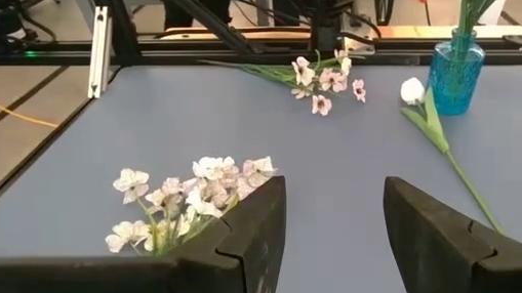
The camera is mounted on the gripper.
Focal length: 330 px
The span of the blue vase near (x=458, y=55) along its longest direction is 4.2 in.
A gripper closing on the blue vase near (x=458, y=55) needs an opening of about 2.4 in.
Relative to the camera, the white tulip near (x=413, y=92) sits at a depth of 18.2 in.
